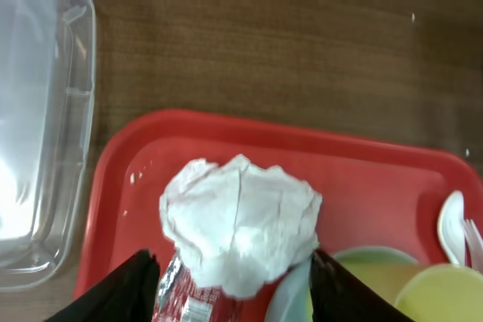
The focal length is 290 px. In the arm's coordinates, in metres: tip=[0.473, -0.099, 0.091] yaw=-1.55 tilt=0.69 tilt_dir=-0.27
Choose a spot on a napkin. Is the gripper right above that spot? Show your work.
Napkin: at (238, 223)
Where the gripper would land: (205, 246)
Gap right in the picture ~ 0.018 m
Gap up in the picture ~ 0.013 m
Picture right, in the arm's axes = (cos(yaw), sin(yaw)) = (cos(-1.55), sin(-1.55)) = (0.021, -1.000)
Picture up, in the arm's axes = (-sin(yaw), cos(yaw)) = (1.000, 0.021)
Move = gap right * picture right + gap up * picture up = 0.018 * (0.021, -1.000) + 0.013 * (1.000, 0.021) = (0.013, -0.018) m
Target = tip + move = (0.473, -0.099) + (0.013, -0.018) = (0.486, -0.117) m
Length of the move = sqrt(0.013**2 + (-0.018)**2) = 0.022 m
Lined up (within 0.02 m)? 0.022 >= 0.02, so no
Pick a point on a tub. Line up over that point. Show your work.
Tub: at (1, 161)
Where the gripper would land: (205, 246)
Gap right in the picture ~ -0.119 m
Gap up in the picture ~ 0.047 m
Picture right, in the arm's axes = (cos(yaw), sin(yaw)) = (cos(-1.55), sin(-1.55)) = (0.021, -1.000)
Picture up, in the arm's axes = (-sin(yaw), cos(yaw)) = (1.000, 0.021)
Move = gap right * picture right + gap up * picture up = -0.119 * (0.021, -1.000) + 0.047 * (1.000, 0.021) = (0.045, 0.120) m
Target = tip + move = (0.473, -0.099) + (0.045, 0.120) = (0.518, 0.021) m
Length of the move = sqrt(0.045**2 + 0.120**2) = 0.128 m
Lined up to begin with (within 0.02 m)? 0.128 >= 0.02, so no
